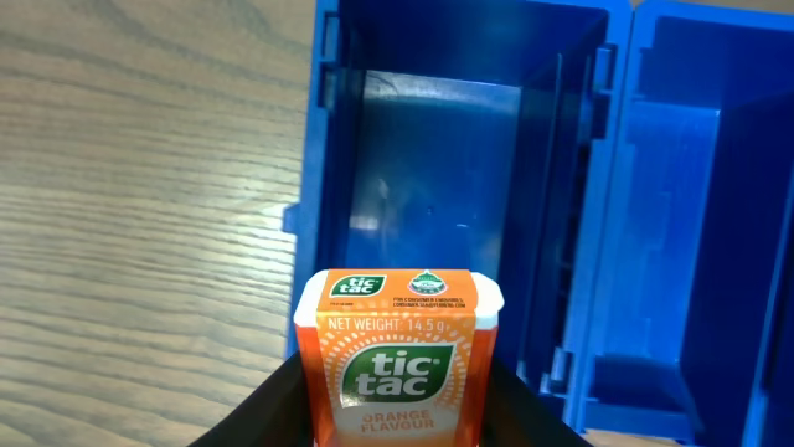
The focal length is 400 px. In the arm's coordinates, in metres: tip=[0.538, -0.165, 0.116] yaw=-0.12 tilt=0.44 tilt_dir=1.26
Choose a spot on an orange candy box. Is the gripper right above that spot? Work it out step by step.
Orange candy box: at (400, 354)
Spot straight below the gripper: (389, 373)
Error right in the picture ≈ 0.002 m
Error up in the picture ≈ 0.012 m
Picture right, in the arm's axes = (cos(yaw), sin(yaw)) = (cos(-0.12), sin(-0.12)) = (0.993, -0.120)
Picture up, in the arm's axes = (-sin(yaw), cos(yaw)) = (0.120, 0.993)
Move = error right × picture right + error up × picture up = 0.002 × (0.993, -0.120) + 0.012 × (0.120, 0.993) = (0.003, 0.012) m
Target = tip + move = (0.538, -0.165) + (0.003, 0.012) = (0.541, -0.153) m
Distance to move = √(0.003² + 0.012²) = 0.012 m
Lined up (within 0.02 m)? 0.012 < 0.02, so yes
